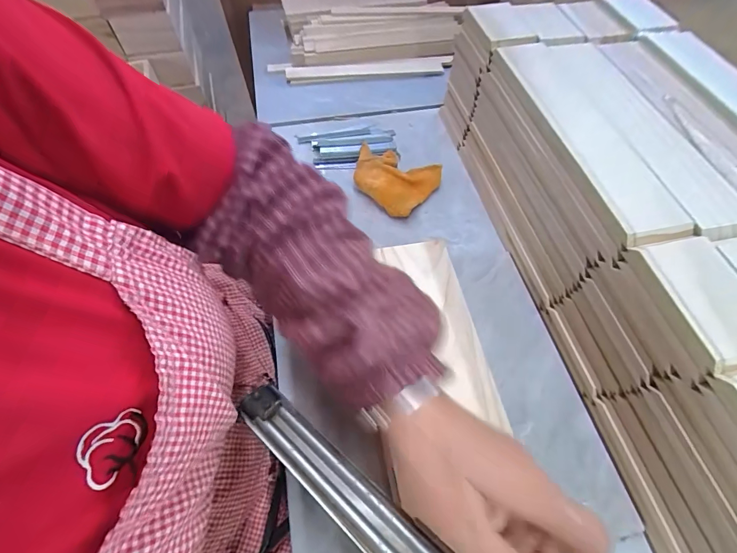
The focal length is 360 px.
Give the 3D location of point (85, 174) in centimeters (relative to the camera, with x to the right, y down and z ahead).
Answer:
(-13.4, -4.8, 17.1)

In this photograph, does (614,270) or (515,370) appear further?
(515,370)

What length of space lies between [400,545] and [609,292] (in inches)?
10.15

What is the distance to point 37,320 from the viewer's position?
0.136 m

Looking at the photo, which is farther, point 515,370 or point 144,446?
point 515,370

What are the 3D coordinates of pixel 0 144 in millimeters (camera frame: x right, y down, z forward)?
(-147, -53, 143)

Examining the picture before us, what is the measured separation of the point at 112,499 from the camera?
15.2cm

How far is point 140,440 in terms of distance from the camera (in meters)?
0.164

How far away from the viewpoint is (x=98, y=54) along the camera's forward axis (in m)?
0.183

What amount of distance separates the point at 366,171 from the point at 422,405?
1.195ft

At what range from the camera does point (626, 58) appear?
0.445 m

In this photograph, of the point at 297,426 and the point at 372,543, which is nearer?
the point at 372,543

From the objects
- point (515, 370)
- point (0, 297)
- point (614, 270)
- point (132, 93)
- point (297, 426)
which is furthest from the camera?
point (515, 370)

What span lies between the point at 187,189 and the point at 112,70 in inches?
2.59

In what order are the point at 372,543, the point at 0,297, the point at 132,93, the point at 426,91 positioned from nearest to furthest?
the point at 0,297 < the point at 132,93 < the point at 372,543 < the point at 426,91

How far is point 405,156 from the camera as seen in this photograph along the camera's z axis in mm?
561

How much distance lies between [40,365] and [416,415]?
16.4cm

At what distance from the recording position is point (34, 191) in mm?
146

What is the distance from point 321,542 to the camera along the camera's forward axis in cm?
29.9

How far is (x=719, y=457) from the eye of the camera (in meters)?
0.246

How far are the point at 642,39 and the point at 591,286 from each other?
326mm

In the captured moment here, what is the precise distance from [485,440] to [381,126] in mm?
516

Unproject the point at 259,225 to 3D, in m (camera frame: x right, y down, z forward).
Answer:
(-0.070, -0.033, 0.232)
